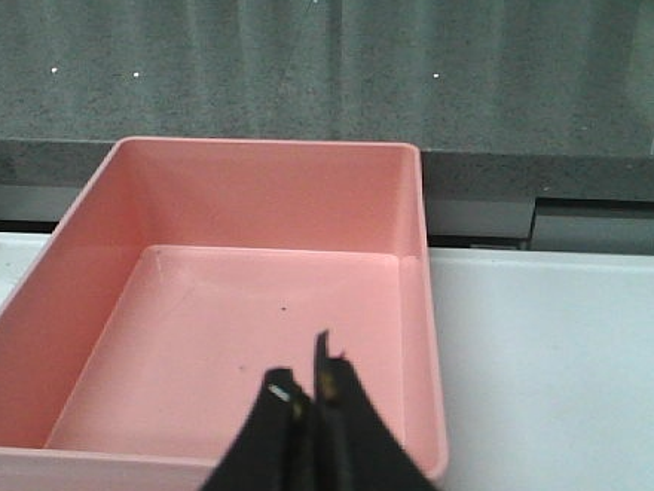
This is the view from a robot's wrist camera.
direct distance the point at 238,374–the pink bin @ 274,200 (metres): 0.158
the pink bin @ 274,200 camera distance (metres): 0.593
measured distance the point at 278,69 to the point at 648,122 (metres): 0.346
more remote of the point at 140,200 and the point at 278,69: point at 278,69
viewer distance to the point at 238,374 (metres): 0.496
true distance the point at 140,200 to the point at 399,231 (metres): 0.213
